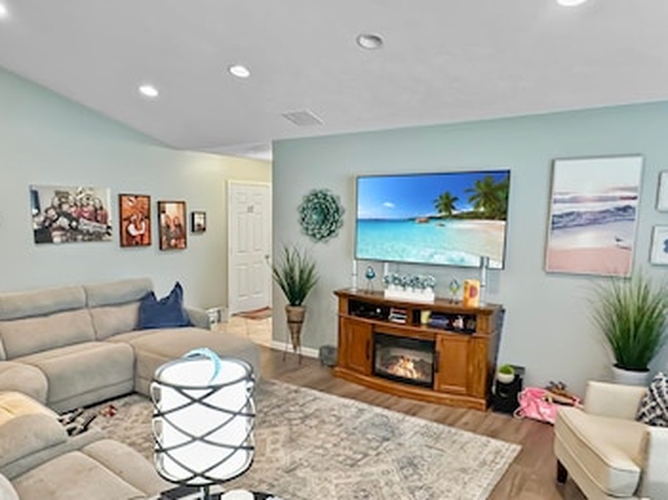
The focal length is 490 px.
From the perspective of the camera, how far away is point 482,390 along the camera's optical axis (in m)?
4.06

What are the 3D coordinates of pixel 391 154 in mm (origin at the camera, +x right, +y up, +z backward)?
(519, 888, -4859)

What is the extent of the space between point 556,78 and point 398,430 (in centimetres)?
268

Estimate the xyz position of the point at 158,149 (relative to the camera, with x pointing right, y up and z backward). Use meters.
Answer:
(-2.26, 1.25, -6.14)

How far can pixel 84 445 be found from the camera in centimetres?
224

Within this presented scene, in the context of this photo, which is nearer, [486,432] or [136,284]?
[486,432]

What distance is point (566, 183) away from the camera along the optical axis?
13.2ft

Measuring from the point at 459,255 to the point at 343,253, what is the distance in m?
1.25

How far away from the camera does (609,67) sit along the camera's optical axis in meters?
3.32

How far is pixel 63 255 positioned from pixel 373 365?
11.6 ft

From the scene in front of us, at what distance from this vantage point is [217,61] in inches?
150

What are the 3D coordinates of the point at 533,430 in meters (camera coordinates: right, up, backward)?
(1.48, -1.38, -3.69)

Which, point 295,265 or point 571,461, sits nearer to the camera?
point 571,461

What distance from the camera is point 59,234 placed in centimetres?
508

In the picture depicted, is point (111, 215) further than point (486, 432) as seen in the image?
Yes

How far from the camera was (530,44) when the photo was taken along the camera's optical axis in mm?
3144

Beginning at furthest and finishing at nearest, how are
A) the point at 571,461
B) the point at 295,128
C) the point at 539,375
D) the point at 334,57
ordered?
the point at 295,128
the point at 539,375
the point at 334,57
the point at 571,461

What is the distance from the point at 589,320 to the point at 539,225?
847 mm

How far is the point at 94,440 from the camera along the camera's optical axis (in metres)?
2.29

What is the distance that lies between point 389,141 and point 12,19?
10.7 ft

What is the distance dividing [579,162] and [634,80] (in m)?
0.68

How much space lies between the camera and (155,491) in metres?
1.93

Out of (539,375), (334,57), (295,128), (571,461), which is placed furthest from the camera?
(295,128)
